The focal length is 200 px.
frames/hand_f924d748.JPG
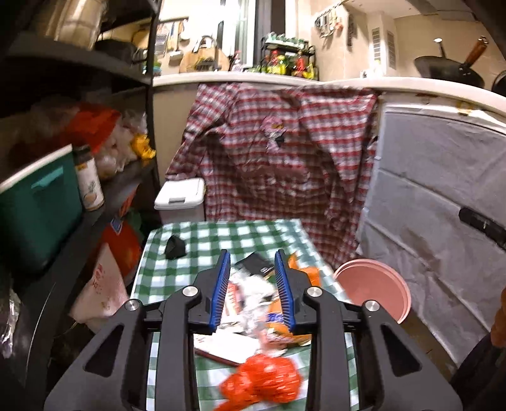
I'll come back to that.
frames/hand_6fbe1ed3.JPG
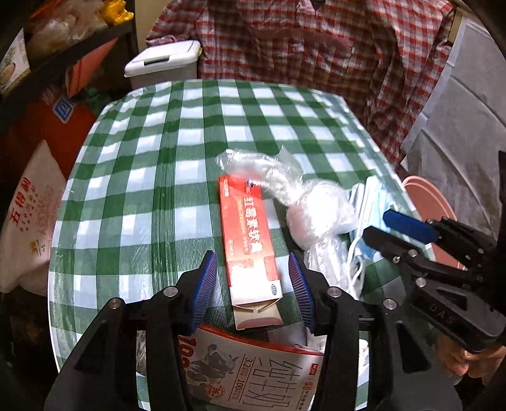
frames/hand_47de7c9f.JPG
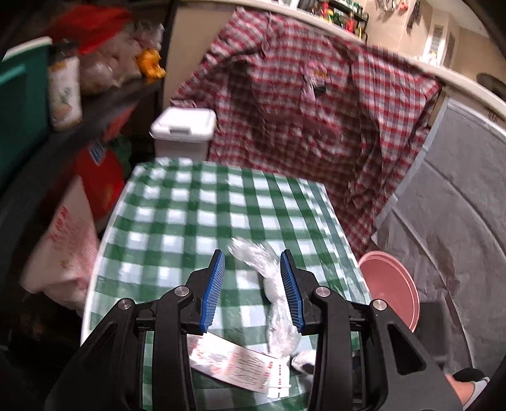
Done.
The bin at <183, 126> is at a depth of 0.517 m.
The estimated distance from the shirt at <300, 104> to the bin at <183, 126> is 0.401 m.
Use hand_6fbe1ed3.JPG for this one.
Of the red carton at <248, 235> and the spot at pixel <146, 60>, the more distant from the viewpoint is the spot at pixel <146, 60>.
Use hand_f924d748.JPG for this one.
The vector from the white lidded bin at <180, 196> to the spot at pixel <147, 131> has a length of 0.346 m.
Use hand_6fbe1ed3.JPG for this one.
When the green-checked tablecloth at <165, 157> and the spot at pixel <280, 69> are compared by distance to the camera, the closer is the green-checked tablecloth at <165, 157>.
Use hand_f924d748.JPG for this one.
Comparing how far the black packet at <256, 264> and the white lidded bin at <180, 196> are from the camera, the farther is the white lidded bin.
